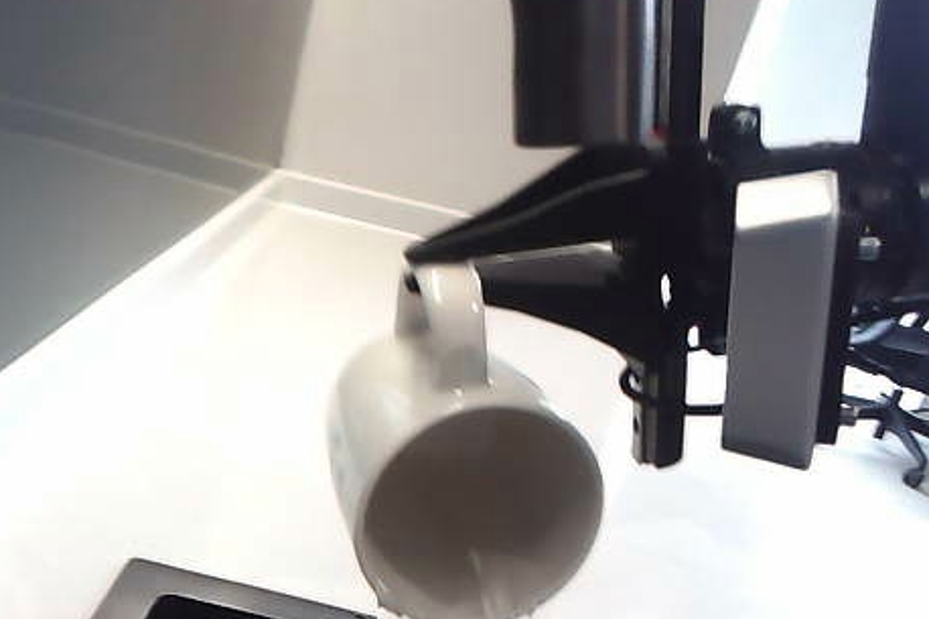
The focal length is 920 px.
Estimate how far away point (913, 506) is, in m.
2.541
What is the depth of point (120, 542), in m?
0.528
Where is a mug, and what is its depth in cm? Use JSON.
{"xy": [465, 482], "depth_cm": 32.5}
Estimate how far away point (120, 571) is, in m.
0.501
